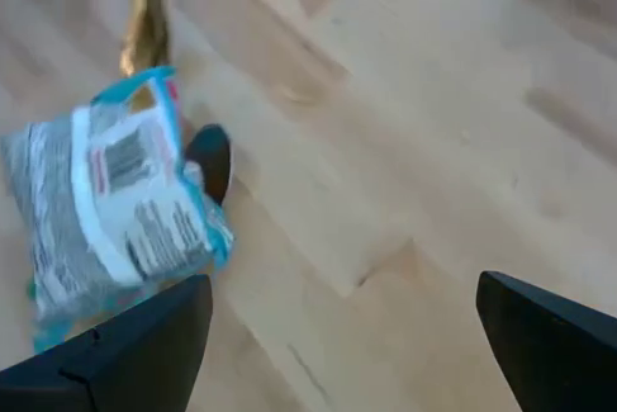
Estimate how far the packet sits to the left or right of the gripper tips. (in millimeters) Number only. Use signs: + is left.
=> +98
In the approach direction, what's the distance between the fingertips and the packet? (in millimeters) Number only.
=> 79
